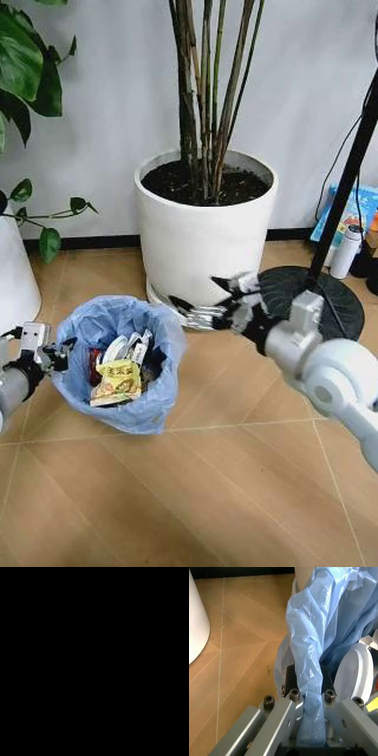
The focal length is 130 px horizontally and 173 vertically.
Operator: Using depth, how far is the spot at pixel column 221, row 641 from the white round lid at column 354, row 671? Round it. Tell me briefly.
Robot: Best guess: 57 cm.
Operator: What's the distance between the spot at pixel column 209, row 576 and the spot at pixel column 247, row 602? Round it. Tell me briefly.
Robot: Just about 28 cm.
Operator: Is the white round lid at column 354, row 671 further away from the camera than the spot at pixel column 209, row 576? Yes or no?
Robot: no
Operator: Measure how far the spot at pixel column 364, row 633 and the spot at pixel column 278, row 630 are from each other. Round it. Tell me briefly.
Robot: roughly 49 cm
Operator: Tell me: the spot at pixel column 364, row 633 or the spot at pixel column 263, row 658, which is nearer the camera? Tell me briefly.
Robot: That's the spot at pixel column 364, row 633.
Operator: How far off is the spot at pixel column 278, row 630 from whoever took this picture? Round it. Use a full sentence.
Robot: The camera is 63 cm from the spot at pixel column 278, row 630.
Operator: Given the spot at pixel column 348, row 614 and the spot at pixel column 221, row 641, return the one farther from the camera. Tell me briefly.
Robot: The spot at pixel column 221, row 641, it's more distant.
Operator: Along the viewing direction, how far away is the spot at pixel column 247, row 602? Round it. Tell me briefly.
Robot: Close to 71 cm.
